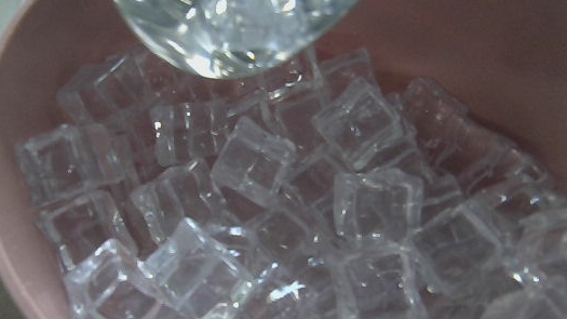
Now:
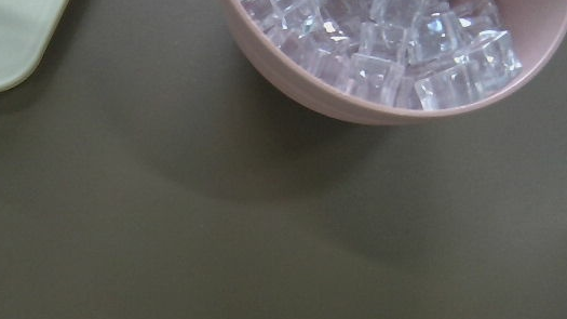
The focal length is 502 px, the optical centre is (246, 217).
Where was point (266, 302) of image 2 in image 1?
out of view
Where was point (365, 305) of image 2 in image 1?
out of view
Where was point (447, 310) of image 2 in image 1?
out of view
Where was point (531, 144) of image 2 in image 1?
out of view
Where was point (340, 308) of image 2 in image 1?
out of view
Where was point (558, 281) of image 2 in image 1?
out of view
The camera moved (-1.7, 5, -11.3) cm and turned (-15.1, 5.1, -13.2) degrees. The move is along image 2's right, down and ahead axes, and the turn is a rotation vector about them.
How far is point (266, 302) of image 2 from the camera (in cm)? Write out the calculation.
Match in image 1: out of view, so can't triangulate
Depth by eye ≈ 30.9 cm
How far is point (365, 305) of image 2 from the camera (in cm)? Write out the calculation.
Match in image 1: out of view, so can't triangulate
Depth by eye ≈ 32.0 cm
